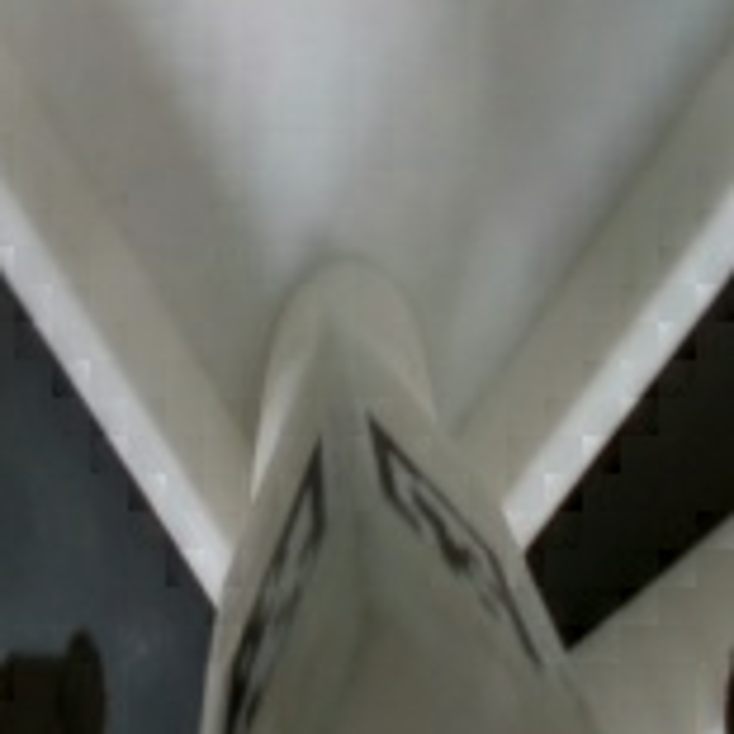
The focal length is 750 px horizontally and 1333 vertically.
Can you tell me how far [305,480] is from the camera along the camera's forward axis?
91mm

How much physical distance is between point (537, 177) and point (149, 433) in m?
0.078

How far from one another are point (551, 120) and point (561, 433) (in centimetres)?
3.7

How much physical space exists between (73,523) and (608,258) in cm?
11.6

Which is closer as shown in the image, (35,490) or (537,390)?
(537,390)

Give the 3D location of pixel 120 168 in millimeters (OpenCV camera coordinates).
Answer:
(-47, -22, 143)

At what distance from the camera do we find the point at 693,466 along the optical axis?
16.4 cm

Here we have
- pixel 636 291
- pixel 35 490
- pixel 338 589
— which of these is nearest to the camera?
pixel 338 589

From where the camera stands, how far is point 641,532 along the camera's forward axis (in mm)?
167

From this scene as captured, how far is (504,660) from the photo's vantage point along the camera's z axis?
2.62 inches

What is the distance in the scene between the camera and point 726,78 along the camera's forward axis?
144 mm

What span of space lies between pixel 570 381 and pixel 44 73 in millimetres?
102

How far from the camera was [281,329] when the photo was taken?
149mm

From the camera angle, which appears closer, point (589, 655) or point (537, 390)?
point (537, 390)

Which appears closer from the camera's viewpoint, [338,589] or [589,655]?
[338,589]

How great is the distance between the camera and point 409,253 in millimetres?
149

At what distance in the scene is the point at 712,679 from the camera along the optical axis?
0.490 feet

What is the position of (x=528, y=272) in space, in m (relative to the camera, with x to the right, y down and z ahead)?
(0.032, -0.011, 0.150)

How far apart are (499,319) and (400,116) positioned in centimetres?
3.1

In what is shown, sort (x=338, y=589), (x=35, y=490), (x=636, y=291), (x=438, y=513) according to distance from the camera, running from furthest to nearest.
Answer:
(x=35, y=490) > (x=636, y=291) > (x=438, y=513) > (x=338, y=589)

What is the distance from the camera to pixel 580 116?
0.144m

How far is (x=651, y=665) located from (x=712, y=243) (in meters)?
0.057

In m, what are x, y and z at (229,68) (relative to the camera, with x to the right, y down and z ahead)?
(-0.026, -0.032, 0.140)
